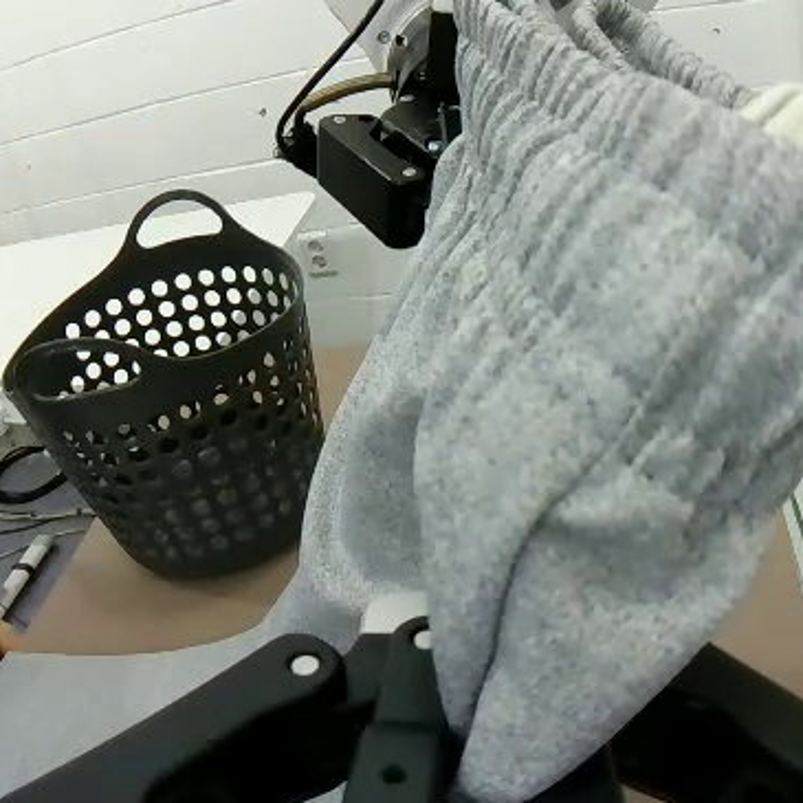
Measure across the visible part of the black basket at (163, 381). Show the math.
Physical span ≈ 23.1 cm
Edge pixels: (95, 512), (301, 282)
Span in the image = √((301 - 95)² + (512 - 282)²) = 309 px
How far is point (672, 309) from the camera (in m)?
0.065
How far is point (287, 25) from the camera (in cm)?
162.9
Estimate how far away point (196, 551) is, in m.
0.577
